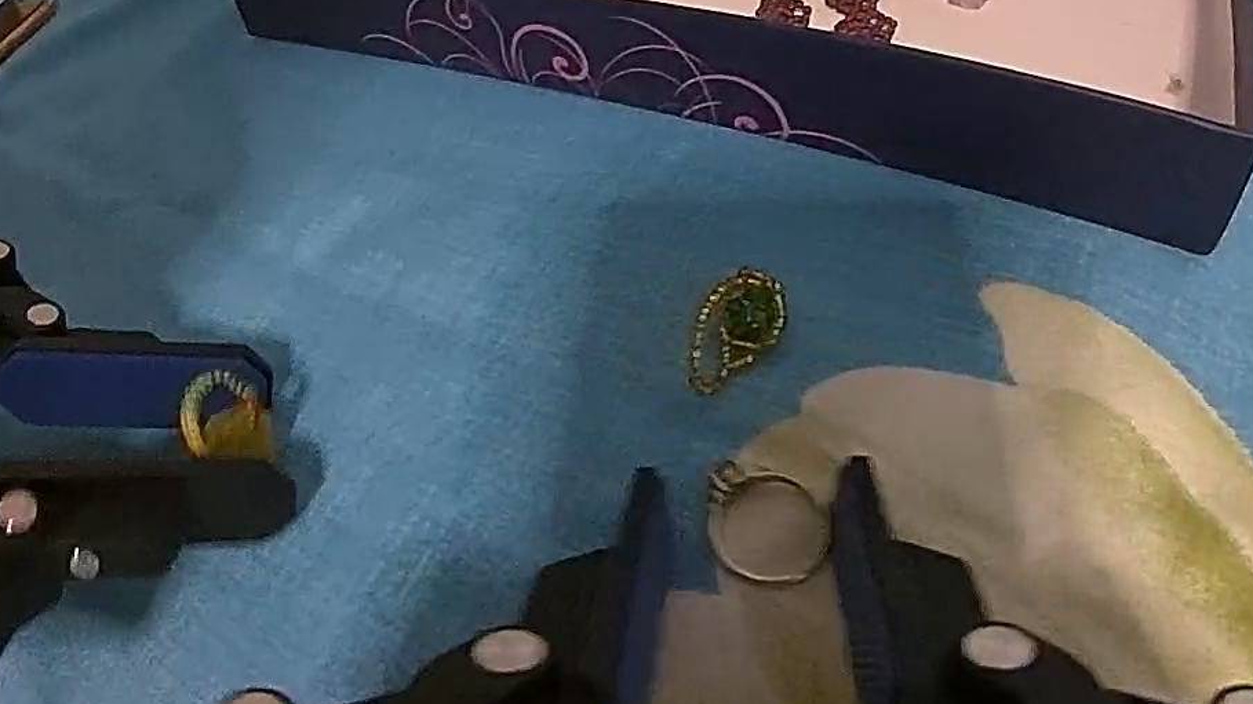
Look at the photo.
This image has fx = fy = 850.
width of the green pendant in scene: 15 millimeters.
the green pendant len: 23 millimeters.
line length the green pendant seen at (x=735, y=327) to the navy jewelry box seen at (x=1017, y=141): 65 millimeters.
